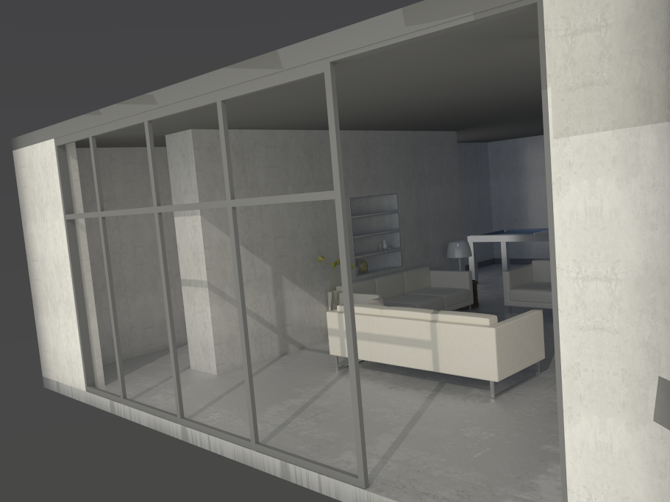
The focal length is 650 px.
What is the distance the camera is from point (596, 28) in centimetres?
260

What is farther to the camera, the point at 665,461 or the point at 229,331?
the point at 229,331

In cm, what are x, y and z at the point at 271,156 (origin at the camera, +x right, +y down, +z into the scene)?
(-70, -104, 718)

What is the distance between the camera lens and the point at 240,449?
468cm

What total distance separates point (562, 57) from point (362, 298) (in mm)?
4880

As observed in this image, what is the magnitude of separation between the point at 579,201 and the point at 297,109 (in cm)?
338

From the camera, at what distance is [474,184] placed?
13080 millimetres

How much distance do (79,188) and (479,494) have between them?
15.6 ft

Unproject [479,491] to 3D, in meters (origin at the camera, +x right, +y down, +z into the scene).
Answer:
(0.82, 1.37, 3.71)

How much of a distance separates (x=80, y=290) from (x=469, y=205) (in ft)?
27.8

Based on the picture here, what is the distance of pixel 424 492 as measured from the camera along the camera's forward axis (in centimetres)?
374

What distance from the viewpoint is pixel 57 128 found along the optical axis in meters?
6.12

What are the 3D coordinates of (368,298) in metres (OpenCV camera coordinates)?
(0.38, 0.53, 7.30)

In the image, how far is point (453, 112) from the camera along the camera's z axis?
23.3 ft

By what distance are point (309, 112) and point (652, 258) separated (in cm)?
390

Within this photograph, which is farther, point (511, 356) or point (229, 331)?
point (229, 331)

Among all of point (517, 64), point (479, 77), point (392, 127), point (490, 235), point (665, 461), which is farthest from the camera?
point (490, 235)

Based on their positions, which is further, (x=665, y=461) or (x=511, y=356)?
(x=511, y=356)

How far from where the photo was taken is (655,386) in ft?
8.56

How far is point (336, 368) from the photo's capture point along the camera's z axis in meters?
6.48

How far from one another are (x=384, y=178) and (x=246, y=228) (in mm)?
2383

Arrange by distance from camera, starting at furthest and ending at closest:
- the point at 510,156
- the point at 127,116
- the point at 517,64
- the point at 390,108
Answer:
the point at 510,156 > the point at 390,108 > the point at 127,116 > the point at 517,64

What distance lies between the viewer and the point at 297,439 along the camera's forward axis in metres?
4.72
